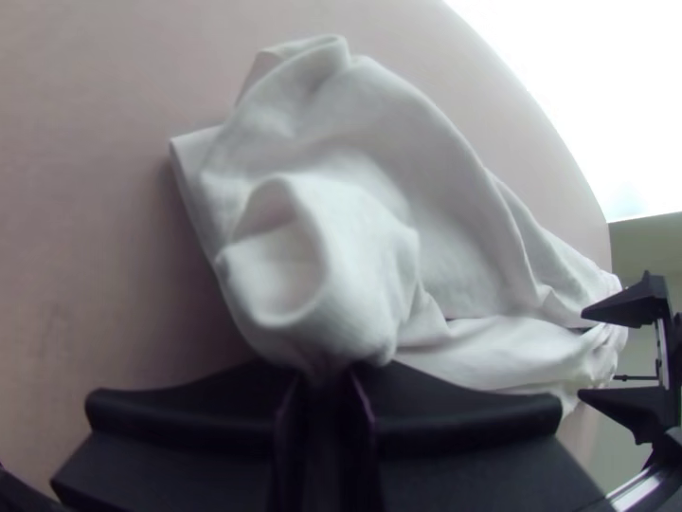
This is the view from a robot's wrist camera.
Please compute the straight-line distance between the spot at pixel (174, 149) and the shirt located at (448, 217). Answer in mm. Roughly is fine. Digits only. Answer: 123
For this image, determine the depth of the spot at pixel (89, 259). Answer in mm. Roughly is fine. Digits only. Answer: 81
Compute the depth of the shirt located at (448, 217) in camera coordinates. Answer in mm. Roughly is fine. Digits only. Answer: 153
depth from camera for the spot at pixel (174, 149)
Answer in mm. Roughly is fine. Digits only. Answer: 95
